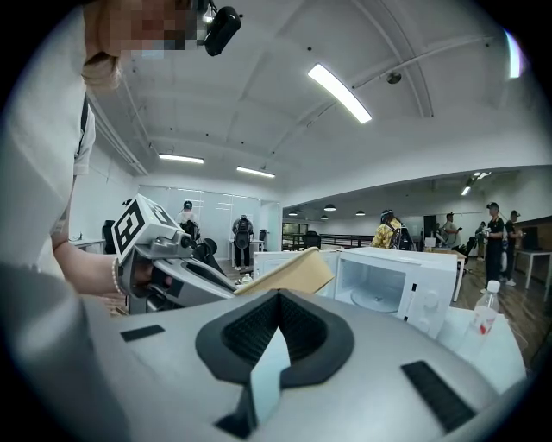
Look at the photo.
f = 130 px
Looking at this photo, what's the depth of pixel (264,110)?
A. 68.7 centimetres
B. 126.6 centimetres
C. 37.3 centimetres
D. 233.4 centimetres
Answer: D. 233.4 centimetres
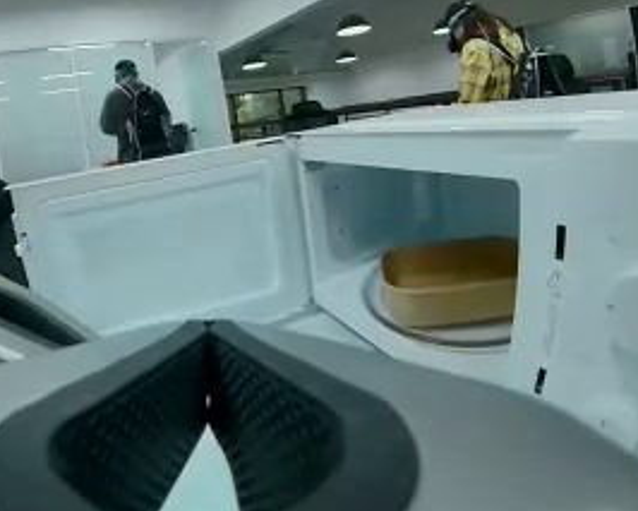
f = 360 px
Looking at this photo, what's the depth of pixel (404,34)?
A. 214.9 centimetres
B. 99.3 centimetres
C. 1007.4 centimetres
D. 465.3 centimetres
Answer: D. 465.3 centimetres
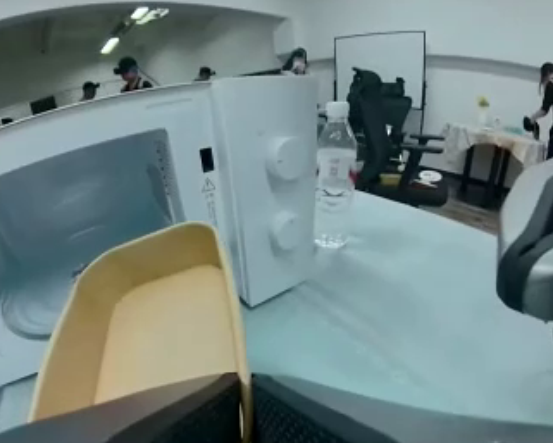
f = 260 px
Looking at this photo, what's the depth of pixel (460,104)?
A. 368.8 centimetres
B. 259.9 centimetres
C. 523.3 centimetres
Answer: B. 259.9 centimetres
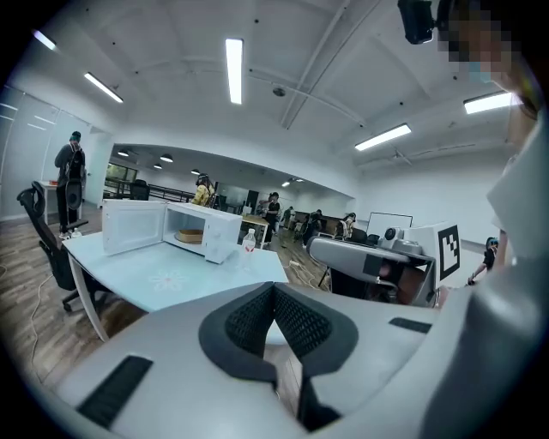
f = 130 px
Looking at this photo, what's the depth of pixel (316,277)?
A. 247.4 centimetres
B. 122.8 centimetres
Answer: A. 247.4 centimetres
